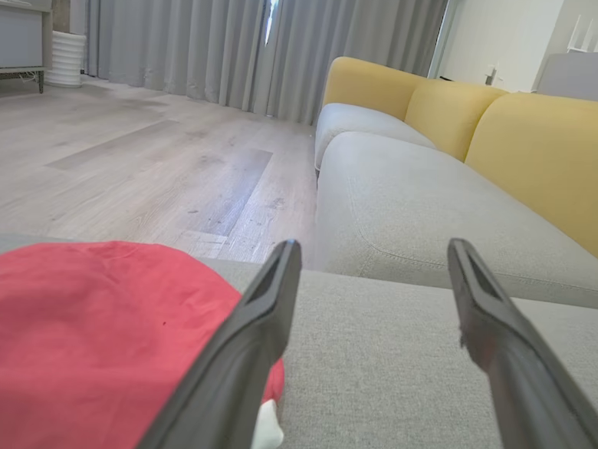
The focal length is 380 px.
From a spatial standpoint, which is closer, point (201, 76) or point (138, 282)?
point (138, 282)

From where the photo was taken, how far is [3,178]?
1.355 meters

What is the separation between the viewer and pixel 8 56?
220.5 cm

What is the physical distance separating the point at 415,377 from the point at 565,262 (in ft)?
1.729

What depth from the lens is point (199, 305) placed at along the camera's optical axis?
26.9 cm

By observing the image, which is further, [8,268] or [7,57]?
[7,57]

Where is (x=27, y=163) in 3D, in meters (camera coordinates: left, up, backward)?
(0.952, 0.216, -1.495)

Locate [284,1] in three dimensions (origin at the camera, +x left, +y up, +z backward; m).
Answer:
(0.122, 1.884, -3.196)

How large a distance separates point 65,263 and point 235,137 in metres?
2.316

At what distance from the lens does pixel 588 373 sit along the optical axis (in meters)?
0.280

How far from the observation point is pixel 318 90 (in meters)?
3.441

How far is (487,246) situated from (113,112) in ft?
7.984

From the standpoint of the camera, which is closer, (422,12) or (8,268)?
(8,268)

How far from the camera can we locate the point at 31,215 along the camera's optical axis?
46.04 inches

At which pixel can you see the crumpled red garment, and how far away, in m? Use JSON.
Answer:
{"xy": [33, 358], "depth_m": 0.184}

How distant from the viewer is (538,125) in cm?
105.6

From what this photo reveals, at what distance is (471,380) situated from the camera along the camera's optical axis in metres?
0.260

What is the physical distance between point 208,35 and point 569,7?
2.796m
